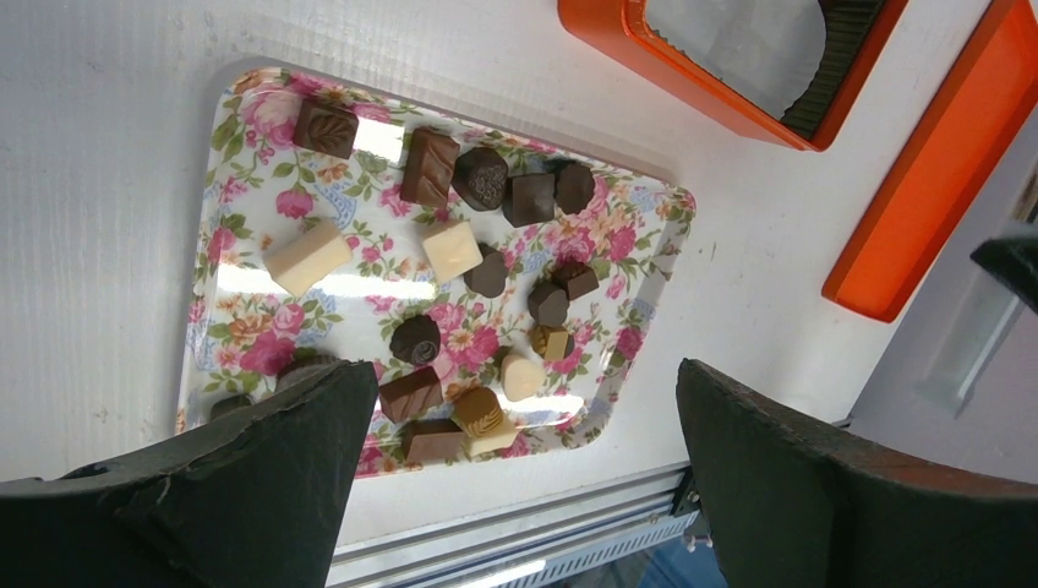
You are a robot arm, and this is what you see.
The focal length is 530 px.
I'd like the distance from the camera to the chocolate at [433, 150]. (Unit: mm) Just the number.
253

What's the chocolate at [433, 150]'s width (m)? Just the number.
0.022

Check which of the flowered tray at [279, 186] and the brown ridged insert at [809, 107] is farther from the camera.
brown ridged insert

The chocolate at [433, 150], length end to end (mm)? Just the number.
34

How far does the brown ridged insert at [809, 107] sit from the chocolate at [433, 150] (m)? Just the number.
0.262

